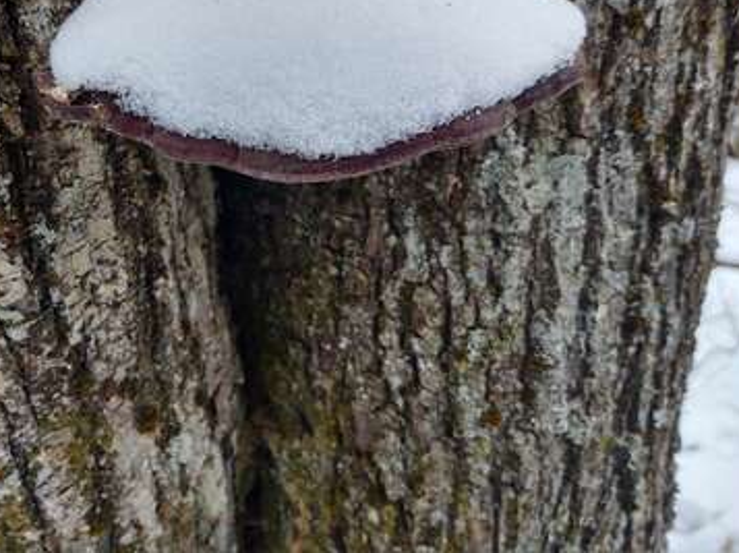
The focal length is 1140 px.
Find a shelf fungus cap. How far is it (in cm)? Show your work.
Location: (301, 34)
Opposite edges: (69, 21), (578, 50)
Apparent size = √((578 − 69)² + (50 − 21)²) = 510 px
True size ≈ 22.0 cm
Distance = focal length × true size ÷ apparent size = 1140 × 22.0 ÷ 510 = 49.2 cm
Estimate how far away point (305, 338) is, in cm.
57.9
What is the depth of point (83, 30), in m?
0.50
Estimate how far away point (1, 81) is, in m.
0.50
